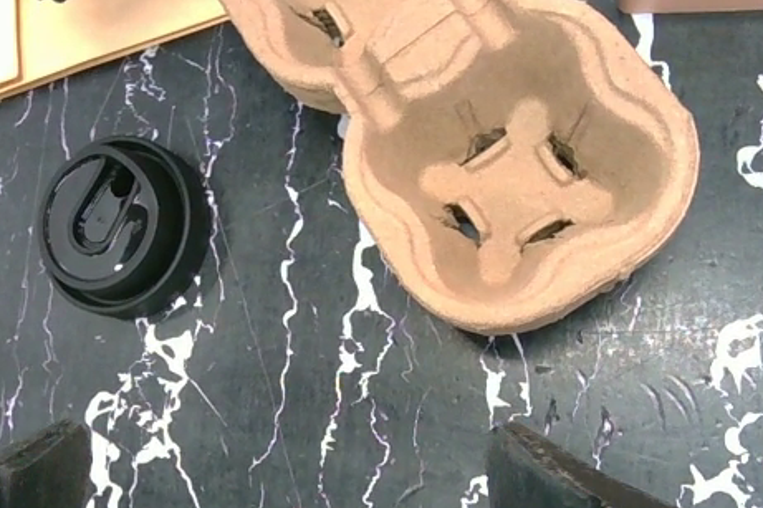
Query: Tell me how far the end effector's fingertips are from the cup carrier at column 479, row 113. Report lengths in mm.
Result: about 177 millimeters
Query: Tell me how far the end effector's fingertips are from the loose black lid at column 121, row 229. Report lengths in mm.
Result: about 219 millimeters
